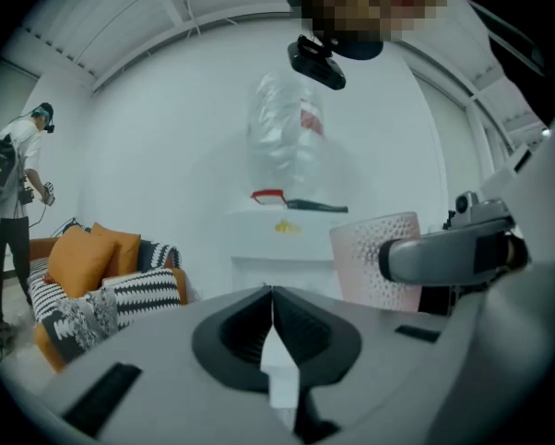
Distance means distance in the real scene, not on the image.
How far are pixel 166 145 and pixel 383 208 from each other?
1217 millimetres

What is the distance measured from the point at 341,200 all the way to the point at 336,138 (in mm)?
304

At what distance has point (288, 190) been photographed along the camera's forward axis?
0.328 m

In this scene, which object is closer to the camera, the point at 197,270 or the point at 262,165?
the point at 262,165

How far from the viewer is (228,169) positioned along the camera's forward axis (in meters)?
0.603

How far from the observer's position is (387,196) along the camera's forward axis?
22.48 inches

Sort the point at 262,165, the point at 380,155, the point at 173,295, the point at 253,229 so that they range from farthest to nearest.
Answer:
the point at 380,155
the point at 173,295
the point at 262,165
the point at 253,229

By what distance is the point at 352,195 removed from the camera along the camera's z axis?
1.894 ft

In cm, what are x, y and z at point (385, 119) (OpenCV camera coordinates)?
(62.0, -58.1, 56.2)

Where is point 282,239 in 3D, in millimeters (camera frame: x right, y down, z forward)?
(10, 34, 274)

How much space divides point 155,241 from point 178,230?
0.628 feet

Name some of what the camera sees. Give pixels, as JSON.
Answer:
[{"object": "cup", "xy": [371, 260]}, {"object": "person", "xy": [14, 198]}]

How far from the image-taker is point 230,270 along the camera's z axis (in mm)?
297

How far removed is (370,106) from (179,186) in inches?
44.93

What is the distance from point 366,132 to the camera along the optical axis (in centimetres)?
57.0

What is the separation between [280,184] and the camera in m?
0.327

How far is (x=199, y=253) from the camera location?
2.036ft

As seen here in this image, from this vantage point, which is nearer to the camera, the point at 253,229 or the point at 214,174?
the point at 253,229
